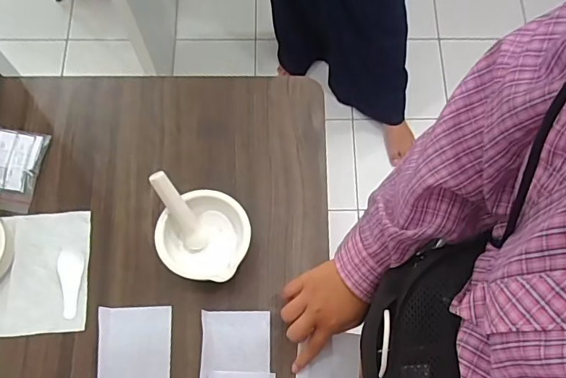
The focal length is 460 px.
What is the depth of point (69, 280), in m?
0.515
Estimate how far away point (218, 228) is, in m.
0.489
